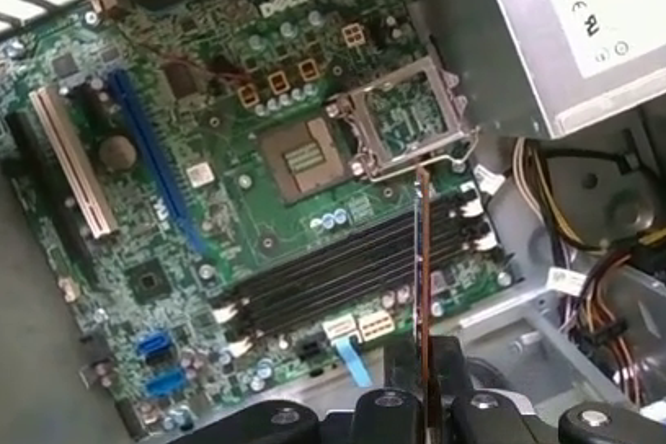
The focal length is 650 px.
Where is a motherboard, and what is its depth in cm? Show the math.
Pixel: (209, 152)
Edge pixels: (49, 263), (457, 96)
Size in the image = sqrt((457 - 49)**2 + (263 - 96)**2) = 441 px
Physical size ~ 24.8 cm
Distance = focal length * physical size / size in the image = 650 * 24.8 / 441 = 36.6 cm
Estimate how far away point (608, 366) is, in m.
0.383
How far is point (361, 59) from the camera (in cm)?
36.2
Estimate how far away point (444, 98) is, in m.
0.344
